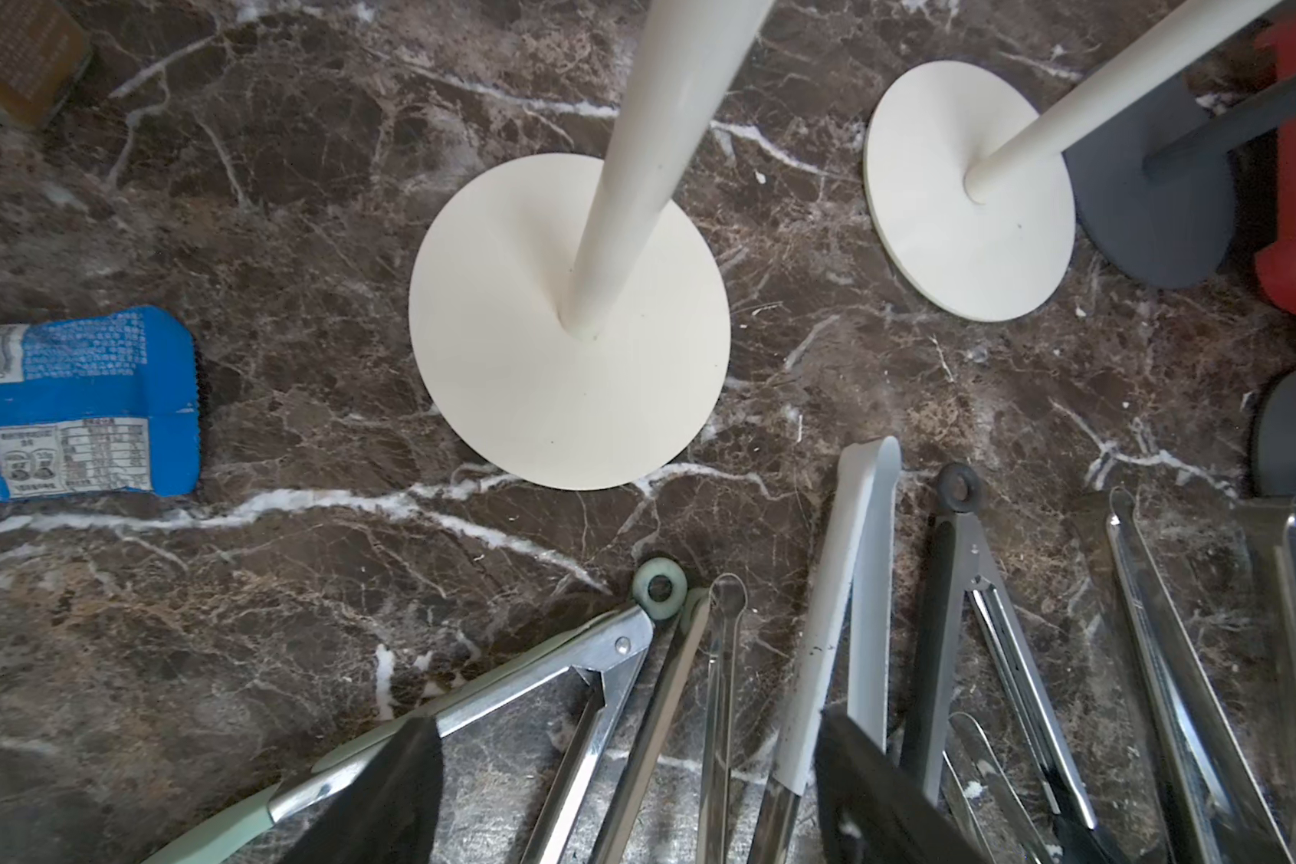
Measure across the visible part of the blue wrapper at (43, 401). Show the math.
Physical size ≈ 5.4 cm
Opposite edges: (39, 324), (50, 496)
Size in the image = sqrt((50 - 39)^2 + (496 - 324)^2) = 172 px
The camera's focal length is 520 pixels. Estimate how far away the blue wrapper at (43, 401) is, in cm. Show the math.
Distance = focal length * physical size / size in the image = 520 * 5.4 / 172 = 16.3 cm
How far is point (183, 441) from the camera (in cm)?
18.3
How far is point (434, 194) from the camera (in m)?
0.218
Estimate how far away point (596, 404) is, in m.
0.221
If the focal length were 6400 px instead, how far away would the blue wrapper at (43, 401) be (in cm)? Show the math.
Distance = focal length * physical size / size in the image = 6400 * 5.4 / 172 = 200.9 cm
